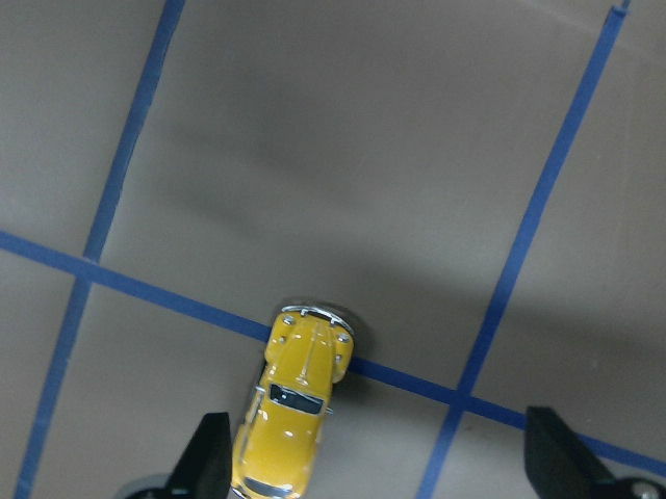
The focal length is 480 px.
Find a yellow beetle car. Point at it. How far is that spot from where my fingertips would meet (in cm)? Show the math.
Where the fingertips would meet: at (373, 424), depth ≈ 16.0 cm
Yellow beetle car: at (310, 342), depth ≈ 27.0 cm
Ahead = object depth − fingertip depth = 27.0 − 16.0 = 11.0 cm
Right of the fingertips ≈ -2.7 cm
Down from the fingertips ≈ -0.6 cm
Distance = √(ahead² + right² + down²) = √(11.0² + (-2.7)² + (-0.6)²) = 11.3 cm
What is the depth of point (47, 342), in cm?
28.8
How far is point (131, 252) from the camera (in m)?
0.284
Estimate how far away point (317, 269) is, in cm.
29.2
